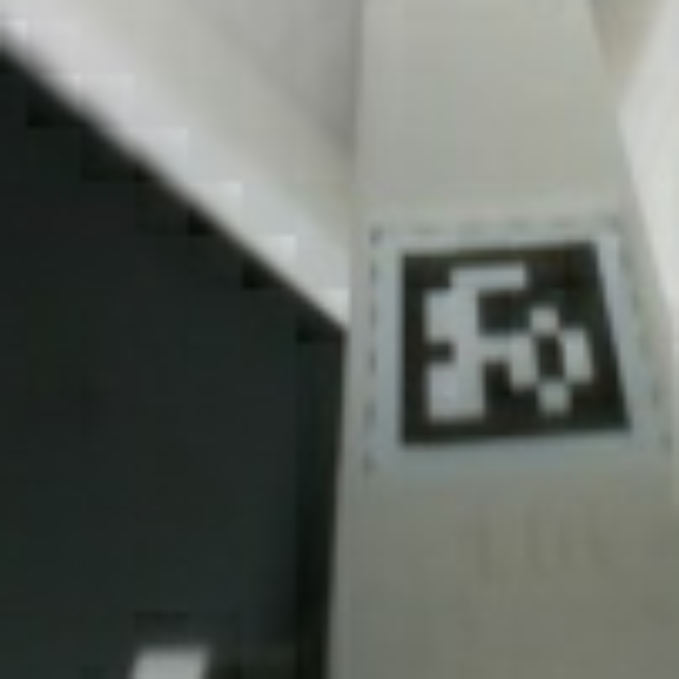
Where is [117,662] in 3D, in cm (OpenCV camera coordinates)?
(-4.2, 3.4, 21.6)

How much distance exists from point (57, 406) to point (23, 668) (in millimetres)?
33

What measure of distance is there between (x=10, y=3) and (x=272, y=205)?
39 millimetres

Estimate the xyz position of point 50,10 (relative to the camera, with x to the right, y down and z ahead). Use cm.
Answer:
(-4.0, -2.6, 15.3)

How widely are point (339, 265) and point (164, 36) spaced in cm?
3.4

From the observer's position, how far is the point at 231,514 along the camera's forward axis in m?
0.208

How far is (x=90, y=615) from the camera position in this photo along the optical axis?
213 millimetres

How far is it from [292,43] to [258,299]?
0.029 m

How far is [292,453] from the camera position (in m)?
0.205

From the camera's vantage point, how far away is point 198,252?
0.195m

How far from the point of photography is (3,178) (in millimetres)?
190

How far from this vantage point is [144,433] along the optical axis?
8.00 inches

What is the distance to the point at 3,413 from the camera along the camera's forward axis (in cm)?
20.2

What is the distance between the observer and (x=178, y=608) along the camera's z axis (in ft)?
0.699

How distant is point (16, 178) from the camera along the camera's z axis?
0.190m

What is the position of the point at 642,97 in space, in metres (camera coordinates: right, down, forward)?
(0.047, -0.021, 0.159)
